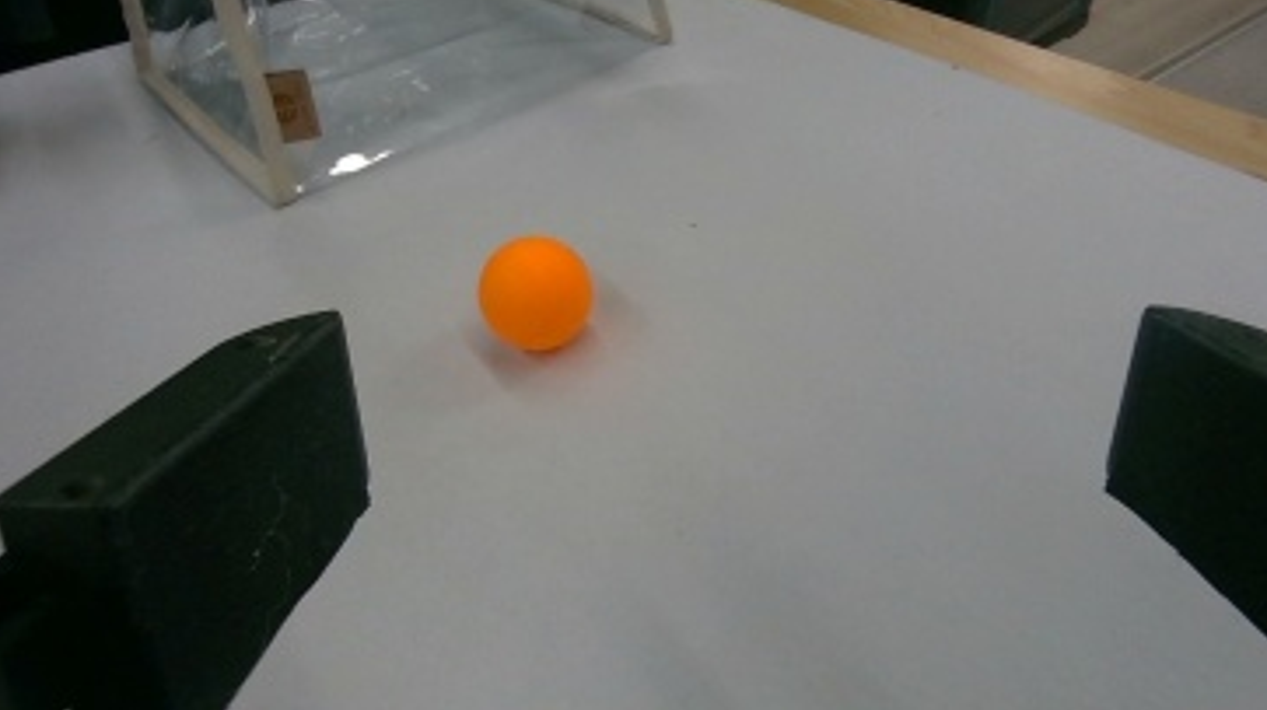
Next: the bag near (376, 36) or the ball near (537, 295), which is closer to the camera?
The ball.

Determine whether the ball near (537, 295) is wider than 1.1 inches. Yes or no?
Yes.

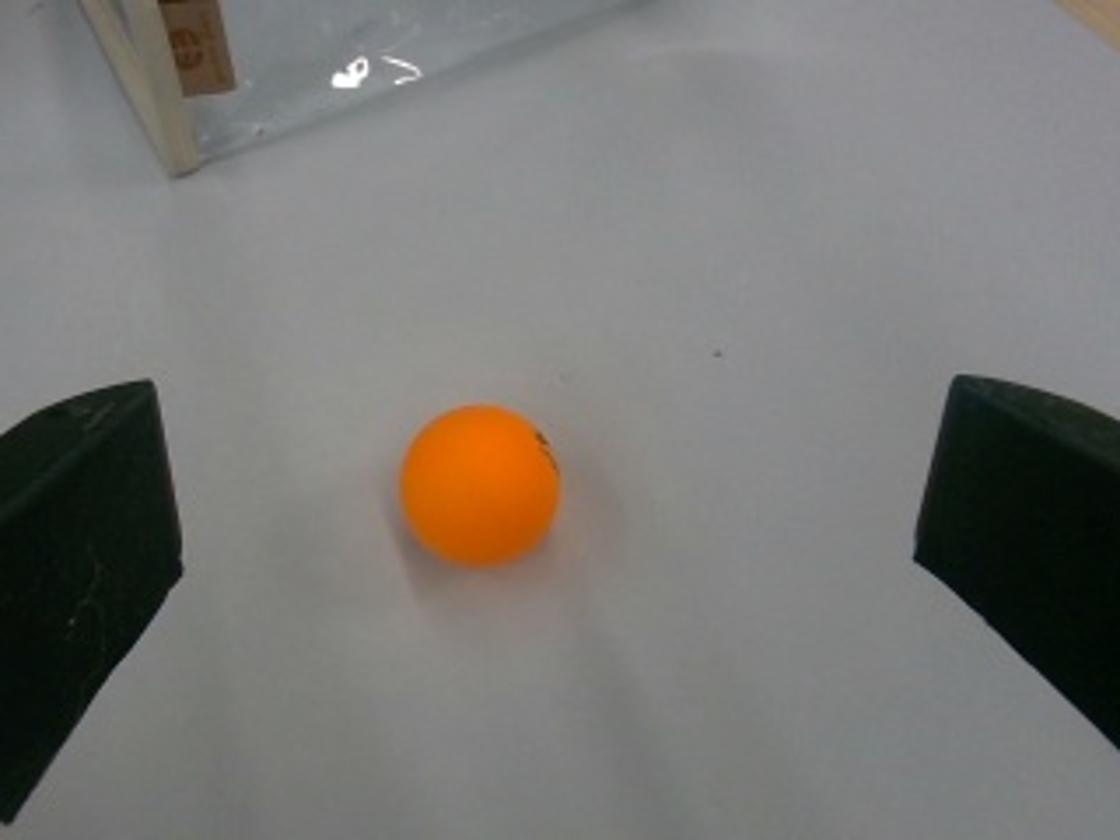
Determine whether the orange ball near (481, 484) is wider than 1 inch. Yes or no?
Yes.

